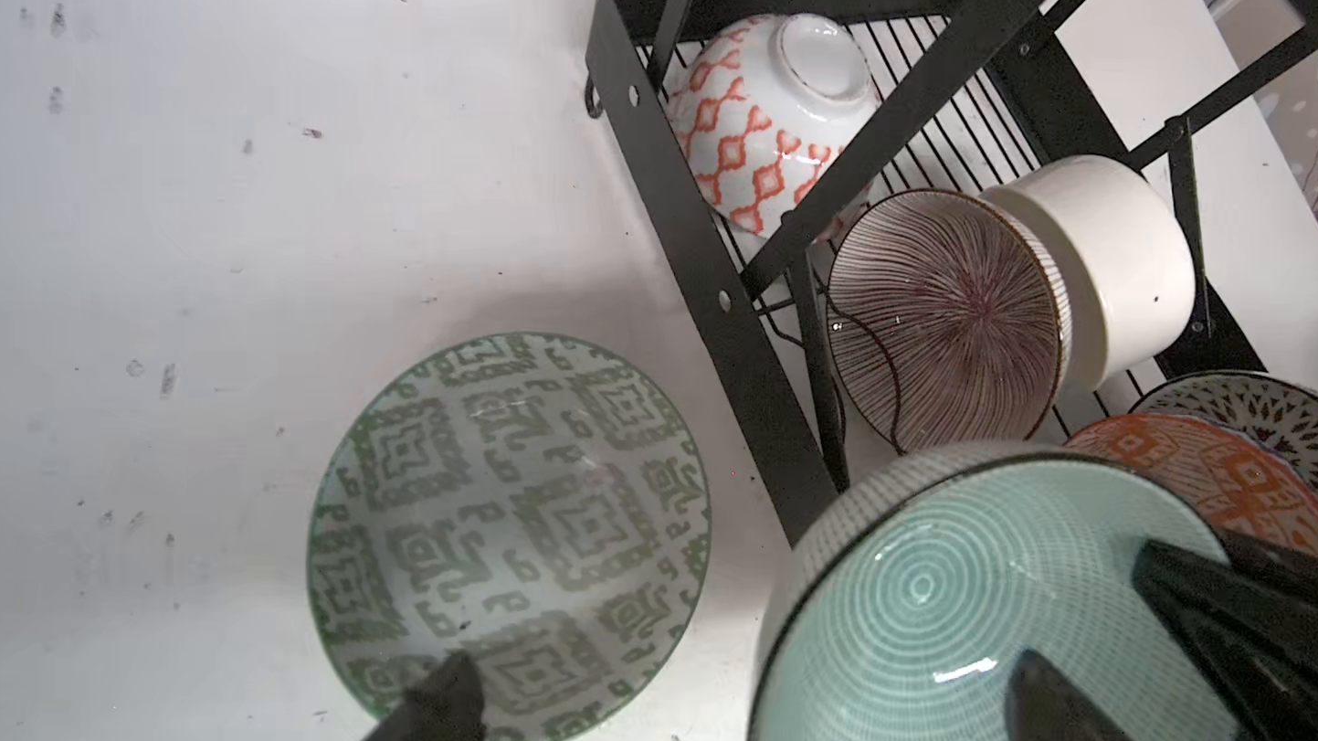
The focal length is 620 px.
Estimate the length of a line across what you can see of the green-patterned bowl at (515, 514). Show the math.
Actual span ≈ 11.8 cm
Edges: (325, 476), (695, 601)
Span in pixels = sqrt((695 - 325)^2 + (601 - 476)^2) = 391 px
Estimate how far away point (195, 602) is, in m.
0.200
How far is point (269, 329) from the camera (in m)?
0.236
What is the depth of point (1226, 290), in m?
0.474
